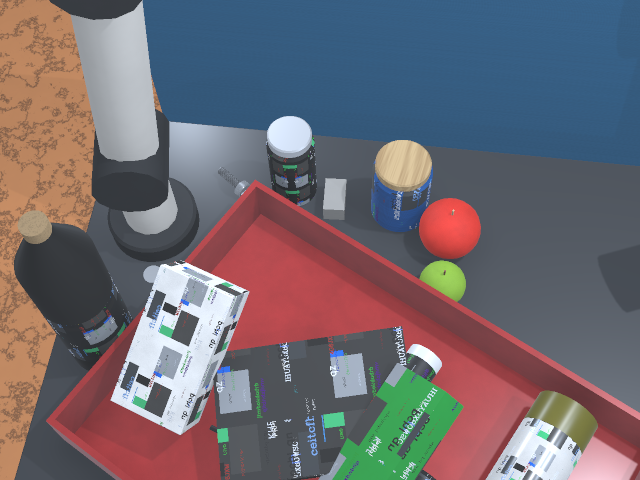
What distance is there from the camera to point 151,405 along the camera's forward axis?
1.056m

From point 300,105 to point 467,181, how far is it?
15.21 inches

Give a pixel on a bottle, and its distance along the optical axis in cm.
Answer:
(70, 286), 96.1 cm

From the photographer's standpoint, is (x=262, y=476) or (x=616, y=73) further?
(x=616, y=73)

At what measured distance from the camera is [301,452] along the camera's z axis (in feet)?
3.424

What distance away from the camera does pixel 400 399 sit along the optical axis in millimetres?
1027

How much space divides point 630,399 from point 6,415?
1.456 meters

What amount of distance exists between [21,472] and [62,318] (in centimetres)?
23.0

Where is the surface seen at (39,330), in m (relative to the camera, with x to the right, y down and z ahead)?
(-0.665, 0.215, 2.168)

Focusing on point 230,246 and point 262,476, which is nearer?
point 262,476

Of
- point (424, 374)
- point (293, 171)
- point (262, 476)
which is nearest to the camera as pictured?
point (262, 476)

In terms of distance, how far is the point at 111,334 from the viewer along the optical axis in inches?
42.92

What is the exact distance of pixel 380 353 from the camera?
1.071 meters

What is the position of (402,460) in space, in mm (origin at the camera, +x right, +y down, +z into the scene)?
(89, 238, 986)

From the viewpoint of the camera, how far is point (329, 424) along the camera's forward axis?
1.051m

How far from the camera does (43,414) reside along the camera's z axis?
44.95 inches

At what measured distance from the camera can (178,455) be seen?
3.640ft

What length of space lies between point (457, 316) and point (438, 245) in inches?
4.05
